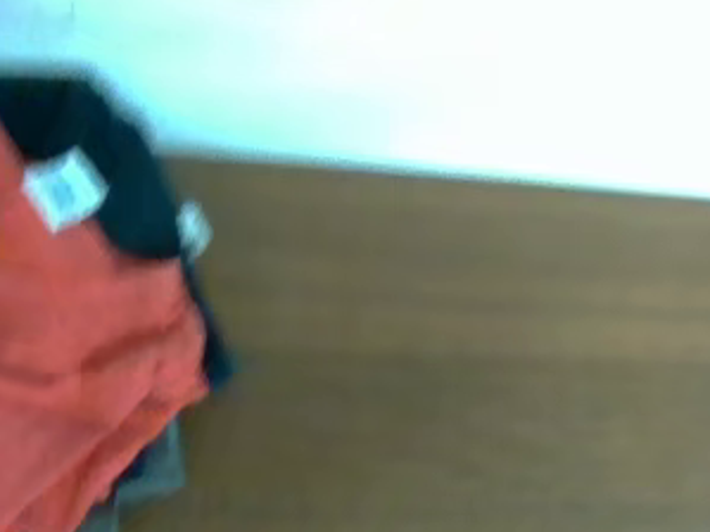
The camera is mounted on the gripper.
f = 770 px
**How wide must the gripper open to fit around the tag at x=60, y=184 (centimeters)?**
About 4.1 centimetres

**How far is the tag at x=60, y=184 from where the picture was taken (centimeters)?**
About 45.9 centimetres

